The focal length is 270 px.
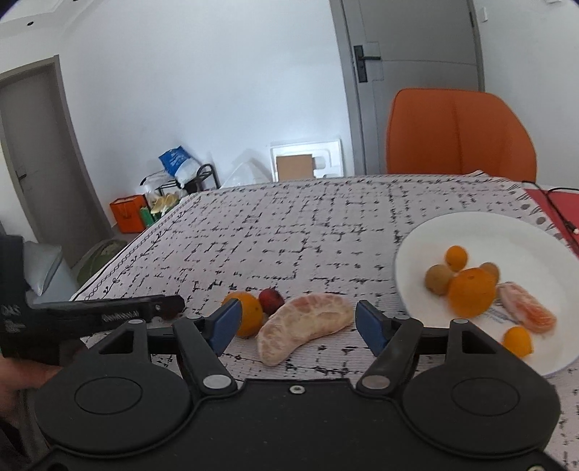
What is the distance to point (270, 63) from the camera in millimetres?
1423

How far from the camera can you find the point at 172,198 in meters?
1.93

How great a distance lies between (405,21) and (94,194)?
2.97 meters

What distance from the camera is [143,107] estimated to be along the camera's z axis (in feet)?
5.65

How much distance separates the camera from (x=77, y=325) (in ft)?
0.43

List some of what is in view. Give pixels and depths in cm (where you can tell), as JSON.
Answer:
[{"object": "peeled segment", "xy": [528, 308]}, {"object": "peeled pomelo wedge", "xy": [306, 326], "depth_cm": 21.1}]

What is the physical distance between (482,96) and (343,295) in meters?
0.76

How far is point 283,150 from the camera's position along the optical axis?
5.590 feet

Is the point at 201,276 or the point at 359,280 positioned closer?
the point at 359,280

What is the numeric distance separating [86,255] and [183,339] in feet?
9.45

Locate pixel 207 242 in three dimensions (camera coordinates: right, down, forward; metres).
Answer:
(-0.129, 0.005, 0.374)

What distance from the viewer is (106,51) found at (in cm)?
145.1

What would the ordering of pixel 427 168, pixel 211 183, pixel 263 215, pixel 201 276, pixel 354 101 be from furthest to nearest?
pixel 211 183
pixel 354 101
pixel 427 168
pixel 263 215
pixel 201 276

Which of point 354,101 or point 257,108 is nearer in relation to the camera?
point 354,101

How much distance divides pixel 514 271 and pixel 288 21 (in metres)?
1.72

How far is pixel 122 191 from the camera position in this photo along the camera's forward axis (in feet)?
7.31

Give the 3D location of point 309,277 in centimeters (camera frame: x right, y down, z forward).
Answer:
(1.3, 3.9, 27.8)

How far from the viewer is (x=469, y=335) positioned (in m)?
0.07
